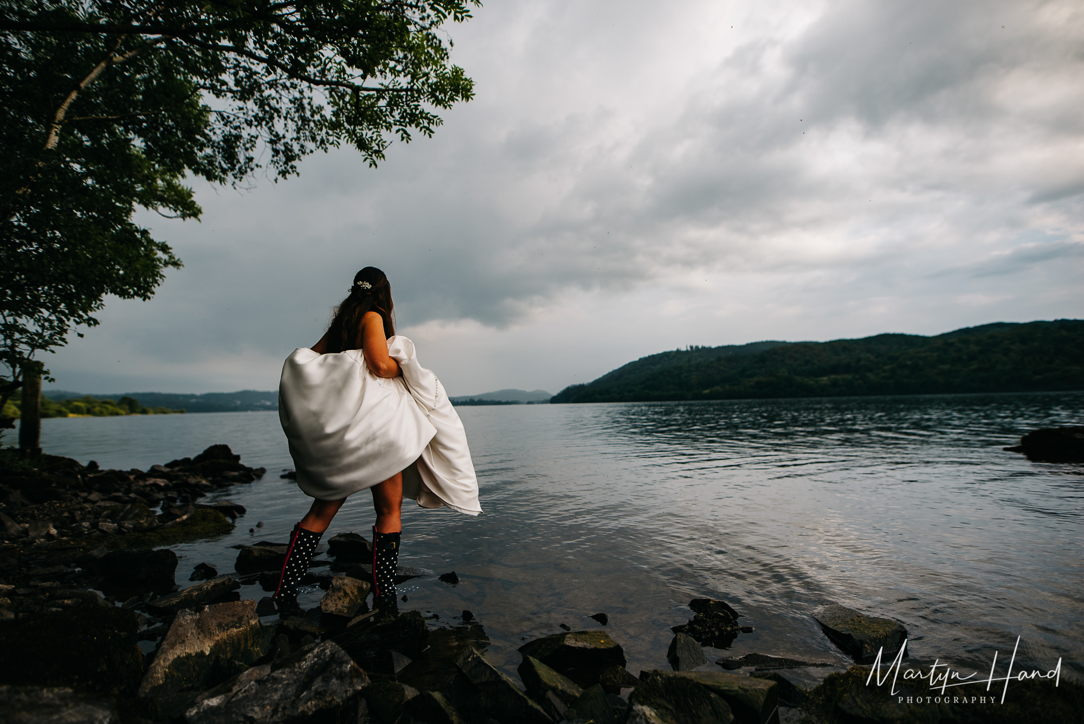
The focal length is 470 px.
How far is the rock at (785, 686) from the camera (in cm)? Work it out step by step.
Endpoints: (753, 672), (799, 706)
Physical size ≈ 40.7 cm
Size in pixels = √((799 − 753)² + (706 − 672)²) = 57 px
Distance from the camera = focal length × physical size ÷ size in pixels = 470 × 40.7 ÷ 57 = 335.6 cm
